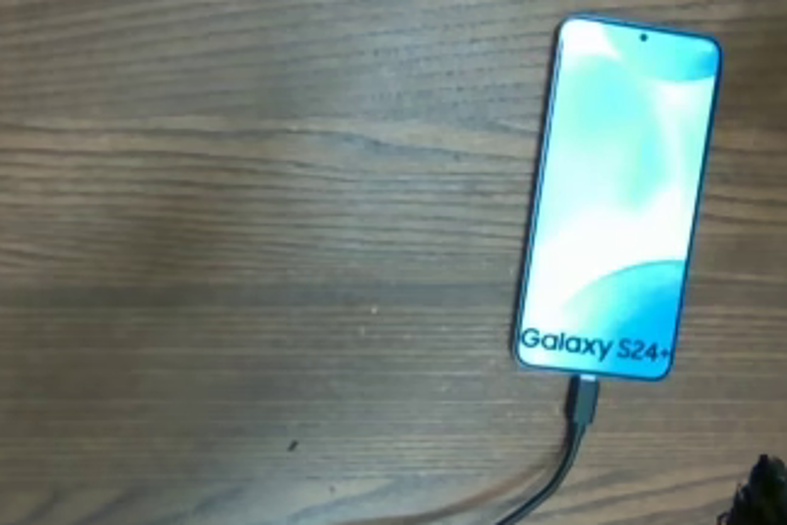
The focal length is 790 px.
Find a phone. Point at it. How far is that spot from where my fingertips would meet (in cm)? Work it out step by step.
Where the fingertips would meet: at (358, 521), depth: about 9.5 cm
Phone: at (637, 74), depth: about 35.1 cm
Forward = object depth - fingertip depth = 35.1 - 9.5 = 25.6 cm
Right of the fingertips: about 12.1 cm
Down from the fingertips: about -10.8 cm
Distance = sqrt(forward^2 + right^2 + down^2) = sqrt(25.6^2 + 12.1^2 + (-10.8)^2) = 30.3 cm
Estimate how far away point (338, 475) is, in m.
0.363
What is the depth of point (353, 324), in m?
0.357
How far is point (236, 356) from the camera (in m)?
0.354
